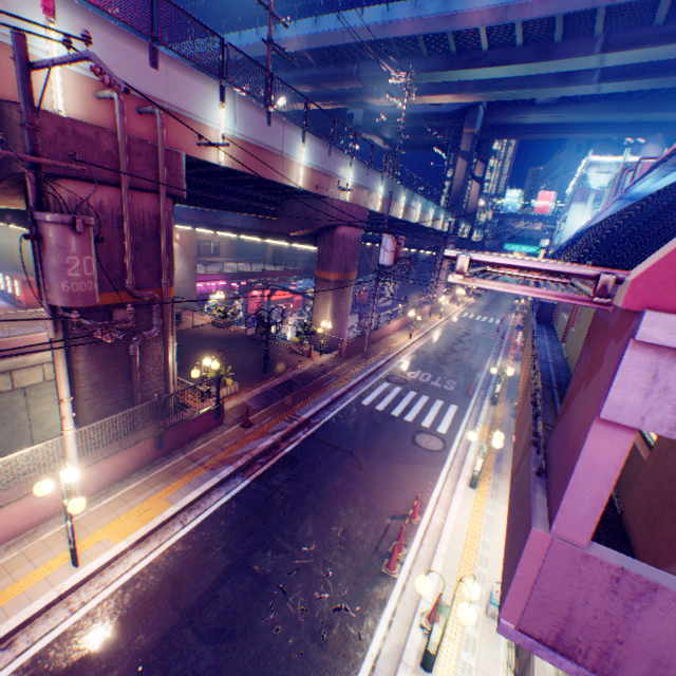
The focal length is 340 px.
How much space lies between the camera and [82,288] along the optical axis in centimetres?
631

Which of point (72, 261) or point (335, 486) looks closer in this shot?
point (72, 261)

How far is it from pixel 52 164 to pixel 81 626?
345 inches

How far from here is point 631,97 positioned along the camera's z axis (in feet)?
124

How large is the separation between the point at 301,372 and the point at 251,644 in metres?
12.2

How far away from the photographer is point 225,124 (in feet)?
40.1

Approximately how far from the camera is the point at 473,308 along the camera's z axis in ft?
154

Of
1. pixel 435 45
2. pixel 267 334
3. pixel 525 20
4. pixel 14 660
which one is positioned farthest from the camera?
pixel 435 45

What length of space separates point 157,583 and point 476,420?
13.8 meters

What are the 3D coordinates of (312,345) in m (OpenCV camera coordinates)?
(-1.61, 0.49, 21.02)

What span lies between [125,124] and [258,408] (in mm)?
10350

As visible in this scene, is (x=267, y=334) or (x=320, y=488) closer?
(x=320, y=488)

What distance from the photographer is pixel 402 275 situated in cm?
6266

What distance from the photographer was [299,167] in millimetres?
16375

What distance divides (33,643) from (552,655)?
8.49 m

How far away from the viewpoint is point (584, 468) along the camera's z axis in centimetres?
252

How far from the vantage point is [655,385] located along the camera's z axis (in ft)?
7.08

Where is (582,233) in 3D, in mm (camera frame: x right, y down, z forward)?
(8359, -3557, 11555)

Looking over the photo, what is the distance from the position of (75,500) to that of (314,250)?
70822 millimetres

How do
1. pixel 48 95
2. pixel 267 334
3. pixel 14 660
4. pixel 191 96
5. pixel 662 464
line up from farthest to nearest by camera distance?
1. pixel 267 334
2. pixel 191 96
3. pixel 48 95
4. pixel 14 660
5. pixel 662 464

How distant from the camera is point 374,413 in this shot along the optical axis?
15.6m

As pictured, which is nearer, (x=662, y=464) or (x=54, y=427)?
(x=662, y=464)

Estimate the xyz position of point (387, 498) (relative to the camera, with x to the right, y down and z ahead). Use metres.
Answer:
(1.54, 5.03, 10.62)
